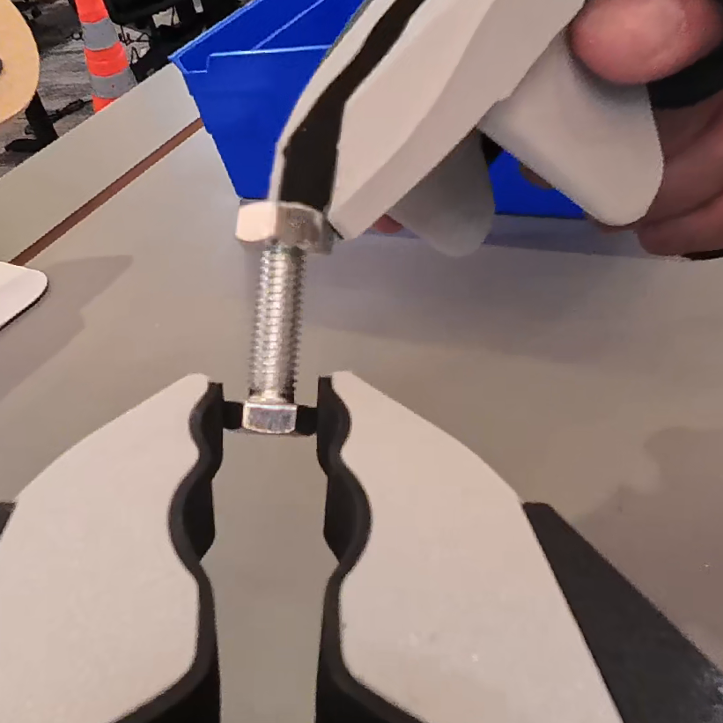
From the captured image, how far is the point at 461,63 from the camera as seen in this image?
0.410 feet

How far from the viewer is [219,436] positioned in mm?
117

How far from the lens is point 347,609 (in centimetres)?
7.6

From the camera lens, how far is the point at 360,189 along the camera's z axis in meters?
0.13
